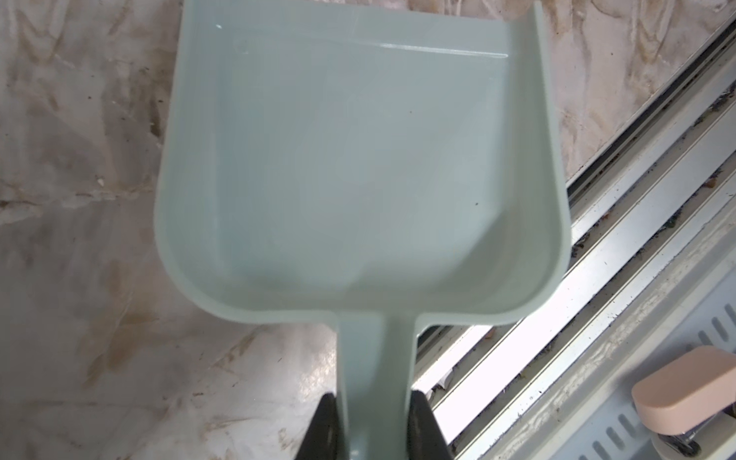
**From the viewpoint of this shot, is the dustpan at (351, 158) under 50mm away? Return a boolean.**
False

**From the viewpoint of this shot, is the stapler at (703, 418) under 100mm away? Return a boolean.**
False

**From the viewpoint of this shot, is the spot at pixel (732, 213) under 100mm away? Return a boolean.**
False

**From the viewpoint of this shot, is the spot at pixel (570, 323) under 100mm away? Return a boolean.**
False

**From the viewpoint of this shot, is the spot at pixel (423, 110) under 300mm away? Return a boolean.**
True

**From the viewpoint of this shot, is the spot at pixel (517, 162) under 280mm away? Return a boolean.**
True

